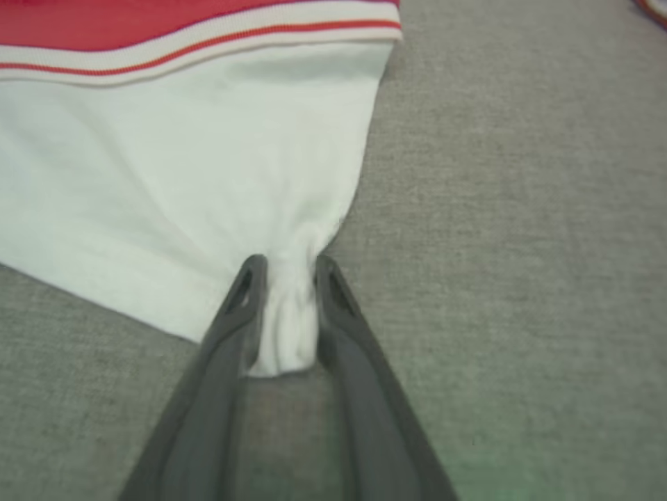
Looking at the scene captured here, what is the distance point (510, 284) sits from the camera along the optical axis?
92 millimetres

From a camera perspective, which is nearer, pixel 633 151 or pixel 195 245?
pixel 195 245

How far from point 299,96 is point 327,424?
0.340ft

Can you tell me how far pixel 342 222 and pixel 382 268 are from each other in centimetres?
1.7

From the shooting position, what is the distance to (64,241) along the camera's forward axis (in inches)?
3.46

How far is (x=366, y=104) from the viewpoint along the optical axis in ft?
0.396

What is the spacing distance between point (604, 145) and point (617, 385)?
7.9 cm

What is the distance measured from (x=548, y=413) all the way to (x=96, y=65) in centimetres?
17.1

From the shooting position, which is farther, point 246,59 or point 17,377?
point 246,59

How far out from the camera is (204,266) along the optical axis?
0.090 meters

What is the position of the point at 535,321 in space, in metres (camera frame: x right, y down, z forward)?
(0.048, 0.017, 0.087)

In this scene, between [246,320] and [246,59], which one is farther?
[246,59]

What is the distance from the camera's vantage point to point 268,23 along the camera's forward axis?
118mm

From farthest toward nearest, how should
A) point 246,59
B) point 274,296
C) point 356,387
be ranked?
1. point 246,59
2. point 274,296
3. point 356,387

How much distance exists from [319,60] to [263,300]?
3.48 inches

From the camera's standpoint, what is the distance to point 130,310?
83 millimetres

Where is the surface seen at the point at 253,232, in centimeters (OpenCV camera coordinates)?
(-2.3, -0.5, 9.5)

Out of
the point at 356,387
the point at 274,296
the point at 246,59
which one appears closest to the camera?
the point at 356,387

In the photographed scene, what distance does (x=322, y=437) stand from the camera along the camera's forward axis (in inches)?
2.86

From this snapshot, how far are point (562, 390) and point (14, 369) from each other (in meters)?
0.126

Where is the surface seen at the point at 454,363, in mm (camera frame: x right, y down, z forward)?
(27, 26, 81)

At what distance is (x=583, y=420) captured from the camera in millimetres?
77

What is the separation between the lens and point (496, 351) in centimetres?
8.3
